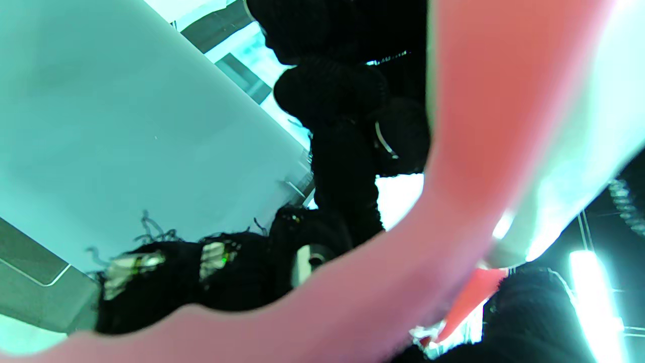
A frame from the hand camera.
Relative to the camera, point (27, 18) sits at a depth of 0.144 m.
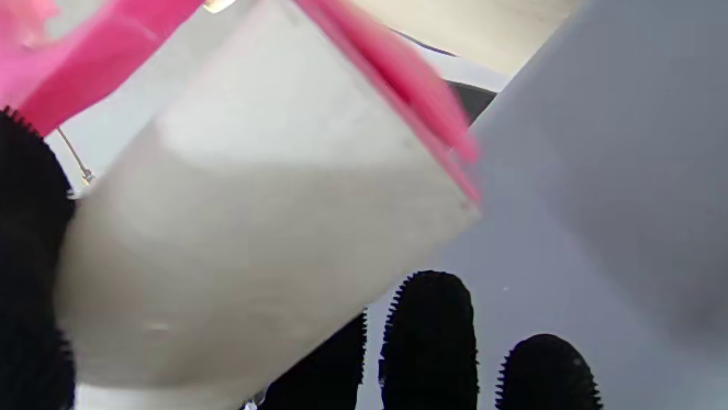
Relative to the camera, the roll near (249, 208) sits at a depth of 0.088 m.
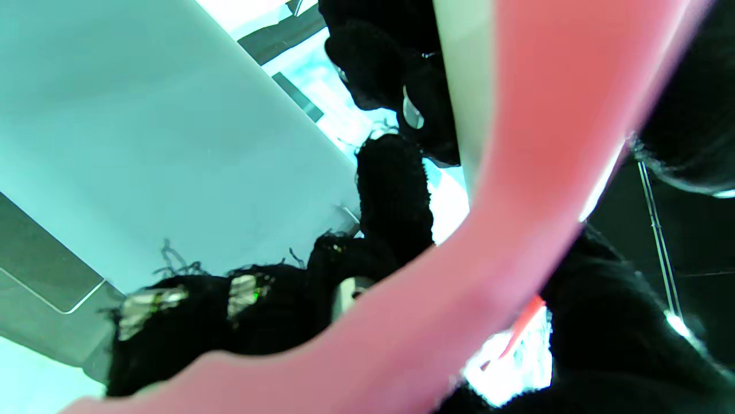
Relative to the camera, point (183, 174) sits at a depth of 0.182 m.
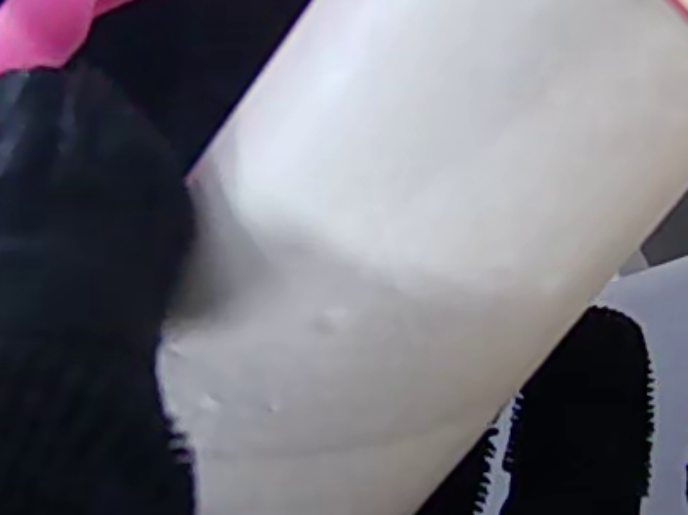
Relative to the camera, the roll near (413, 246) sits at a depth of 0.099 m.
